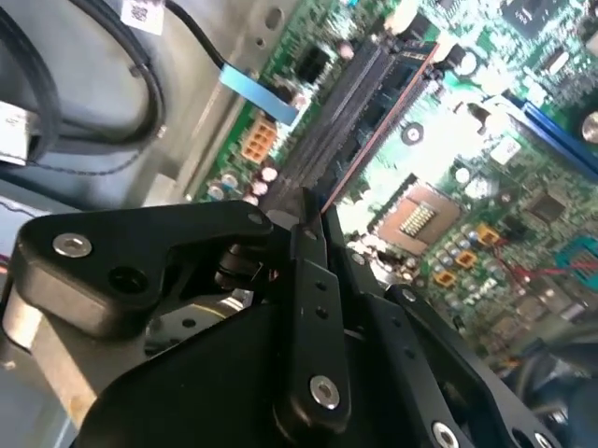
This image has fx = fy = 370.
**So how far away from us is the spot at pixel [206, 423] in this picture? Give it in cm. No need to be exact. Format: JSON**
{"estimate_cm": 6}

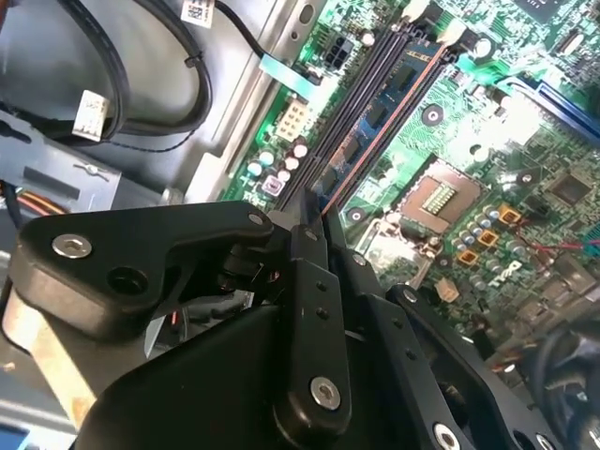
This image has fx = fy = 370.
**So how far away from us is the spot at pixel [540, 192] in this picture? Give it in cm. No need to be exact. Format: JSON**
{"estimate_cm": 23}

